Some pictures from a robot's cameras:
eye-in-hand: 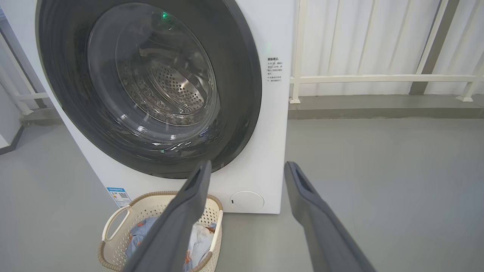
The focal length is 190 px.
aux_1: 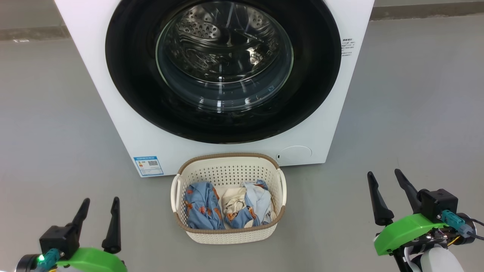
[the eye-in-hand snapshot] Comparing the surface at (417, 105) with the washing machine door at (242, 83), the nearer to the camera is the washing machine door at (242, 83).
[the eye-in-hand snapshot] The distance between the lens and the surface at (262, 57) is 13.9 inches.
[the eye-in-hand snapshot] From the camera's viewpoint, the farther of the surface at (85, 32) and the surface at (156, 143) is the surface at (156, 143).
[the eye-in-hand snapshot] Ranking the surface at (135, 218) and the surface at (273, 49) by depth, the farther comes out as the surface at (135, 218).
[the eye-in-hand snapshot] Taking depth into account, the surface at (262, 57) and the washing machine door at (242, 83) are 2.6 inches apart.
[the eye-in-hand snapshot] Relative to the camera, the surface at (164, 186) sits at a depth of 22.3 inches.
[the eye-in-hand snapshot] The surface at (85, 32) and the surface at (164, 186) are 16.5 inches apart.
